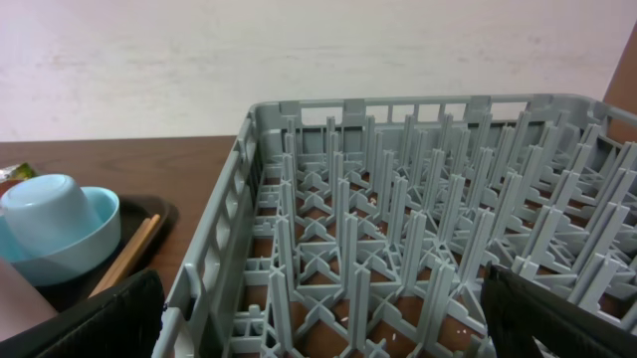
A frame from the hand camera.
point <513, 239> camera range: 33 centimeters
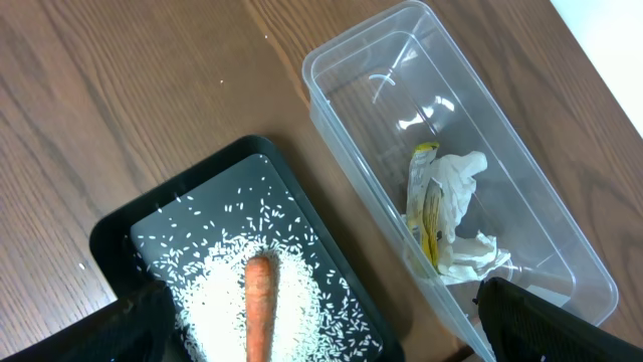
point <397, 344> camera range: 33 centimeters
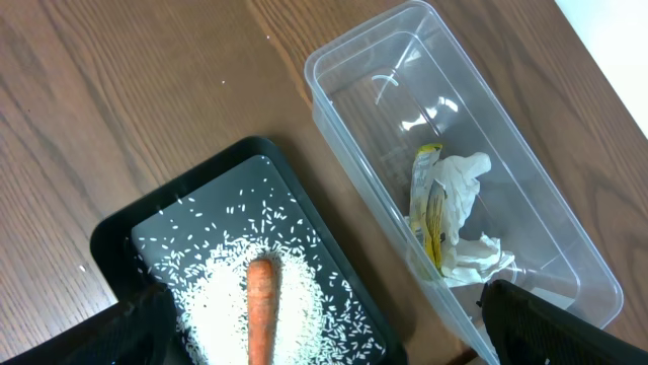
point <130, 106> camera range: 34 centimeters
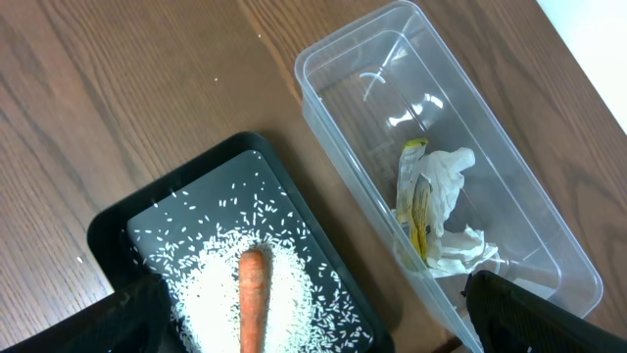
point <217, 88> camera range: 36 centimeters
